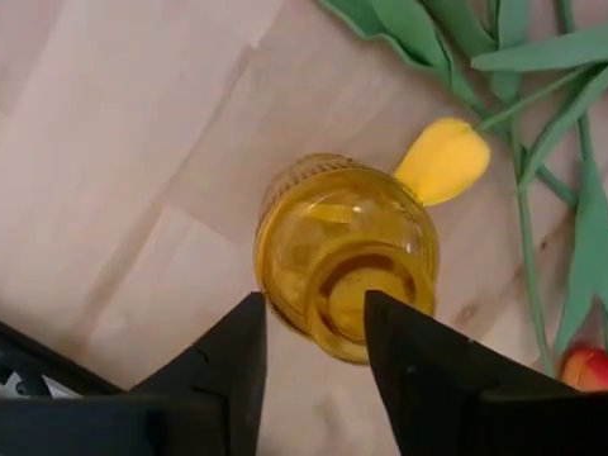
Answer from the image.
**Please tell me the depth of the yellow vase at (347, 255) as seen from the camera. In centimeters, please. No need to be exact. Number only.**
11

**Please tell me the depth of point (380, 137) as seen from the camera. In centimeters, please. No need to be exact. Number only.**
22

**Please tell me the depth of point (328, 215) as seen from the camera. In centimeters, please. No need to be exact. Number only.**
12

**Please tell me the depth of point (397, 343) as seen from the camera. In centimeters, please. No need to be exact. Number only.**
8

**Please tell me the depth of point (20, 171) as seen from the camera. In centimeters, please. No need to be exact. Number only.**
21

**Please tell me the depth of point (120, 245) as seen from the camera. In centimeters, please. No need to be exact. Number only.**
22

